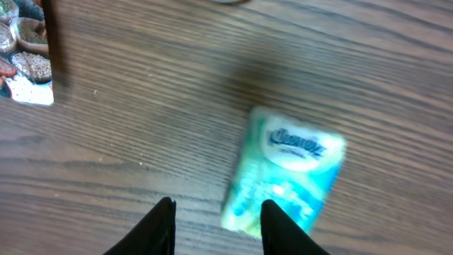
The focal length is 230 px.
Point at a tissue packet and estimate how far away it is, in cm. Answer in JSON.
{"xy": [293, 151], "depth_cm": 13.7}
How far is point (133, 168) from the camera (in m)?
0.168
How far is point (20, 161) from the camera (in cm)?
18.5
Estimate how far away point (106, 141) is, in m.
0.167
